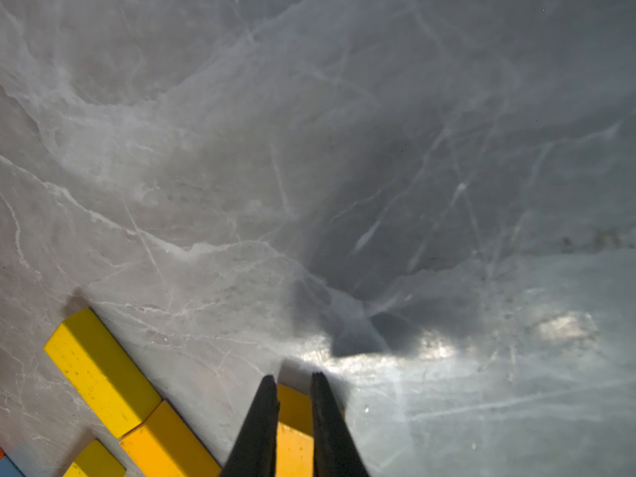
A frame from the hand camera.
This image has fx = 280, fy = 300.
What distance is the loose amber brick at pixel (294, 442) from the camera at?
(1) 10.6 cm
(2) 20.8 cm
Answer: 1
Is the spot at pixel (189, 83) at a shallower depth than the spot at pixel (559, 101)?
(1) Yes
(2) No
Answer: 2
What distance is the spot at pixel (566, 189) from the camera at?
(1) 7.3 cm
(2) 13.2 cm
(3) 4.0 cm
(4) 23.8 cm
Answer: 1
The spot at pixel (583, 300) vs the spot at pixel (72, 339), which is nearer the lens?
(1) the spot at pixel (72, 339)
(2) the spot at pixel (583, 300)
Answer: 2
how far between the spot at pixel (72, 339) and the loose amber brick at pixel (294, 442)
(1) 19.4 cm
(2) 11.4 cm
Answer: 2
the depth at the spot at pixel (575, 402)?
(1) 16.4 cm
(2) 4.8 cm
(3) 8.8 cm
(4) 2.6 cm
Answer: 3
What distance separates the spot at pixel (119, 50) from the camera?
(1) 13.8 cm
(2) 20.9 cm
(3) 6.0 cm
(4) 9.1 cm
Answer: 4
